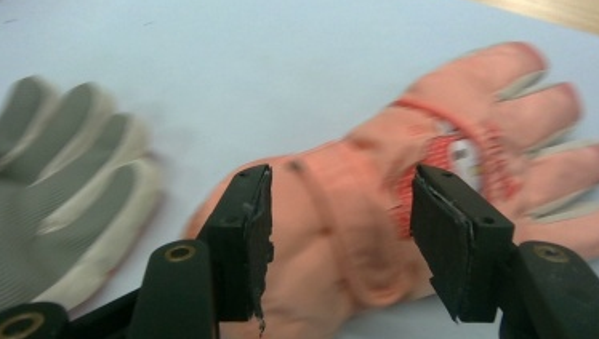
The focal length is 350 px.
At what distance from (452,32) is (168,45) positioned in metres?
0.207

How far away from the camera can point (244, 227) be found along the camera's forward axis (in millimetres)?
71

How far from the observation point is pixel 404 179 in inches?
5.51

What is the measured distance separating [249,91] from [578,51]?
0.232m

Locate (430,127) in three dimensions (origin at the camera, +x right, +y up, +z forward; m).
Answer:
(0.058, 0.019, 0.153)

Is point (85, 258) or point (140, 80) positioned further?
point (140, 80)

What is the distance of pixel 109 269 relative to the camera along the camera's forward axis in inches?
7.19

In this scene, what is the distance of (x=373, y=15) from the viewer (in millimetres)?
263

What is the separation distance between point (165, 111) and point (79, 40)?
0.105 meters

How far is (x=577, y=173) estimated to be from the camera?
0.548 ft

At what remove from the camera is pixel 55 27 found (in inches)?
10.82

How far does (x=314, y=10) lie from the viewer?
0.269 meters

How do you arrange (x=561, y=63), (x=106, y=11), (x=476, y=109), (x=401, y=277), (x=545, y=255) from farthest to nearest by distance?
(x=106, y=11)
(x=561, y=63)
(x=476, y=109)
(x=401, y=277)
(x=545, y=255)

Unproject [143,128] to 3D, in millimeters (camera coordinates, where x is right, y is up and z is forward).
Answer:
(-95, 25, 217)

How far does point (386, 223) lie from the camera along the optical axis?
0.437 ft

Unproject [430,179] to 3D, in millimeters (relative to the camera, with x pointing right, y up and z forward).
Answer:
(35, -3, 92)

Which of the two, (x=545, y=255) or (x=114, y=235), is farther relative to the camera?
(x=114, y=235)

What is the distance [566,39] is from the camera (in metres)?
0.243

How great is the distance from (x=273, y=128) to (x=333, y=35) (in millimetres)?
91

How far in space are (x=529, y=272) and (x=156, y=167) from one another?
0.196 m

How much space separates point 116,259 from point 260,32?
0.180 metres

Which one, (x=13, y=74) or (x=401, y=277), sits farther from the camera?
(x=13, y=74)

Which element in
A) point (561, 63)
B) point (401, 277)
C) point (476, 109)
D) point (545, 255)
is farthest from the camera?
point (561, 63)
